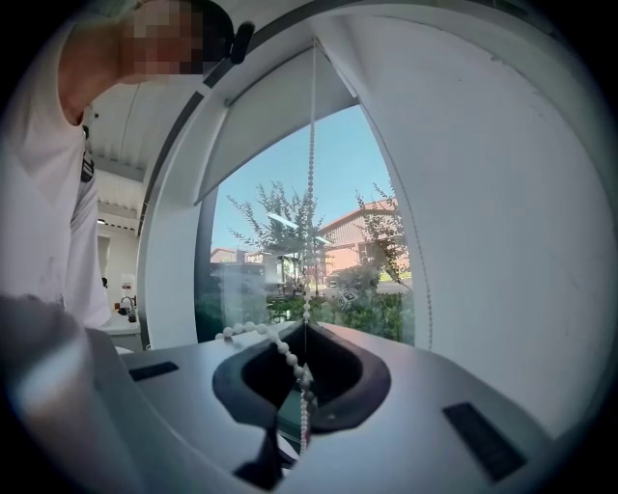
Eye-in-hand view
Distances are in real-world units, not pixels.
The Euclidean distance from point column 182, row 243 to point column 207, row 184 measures 0.279 m.
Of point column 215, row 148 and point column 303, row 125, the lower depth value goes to point column 303, row 125.
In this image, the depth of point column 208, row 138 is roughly 0.635 m.
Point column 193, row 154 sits 0.568 m from the camera.
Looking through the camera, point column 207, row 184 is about 0.538 m away.
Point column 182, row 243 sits 0.519 m from the camera.
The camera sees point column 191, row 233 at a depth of 0.553 m.
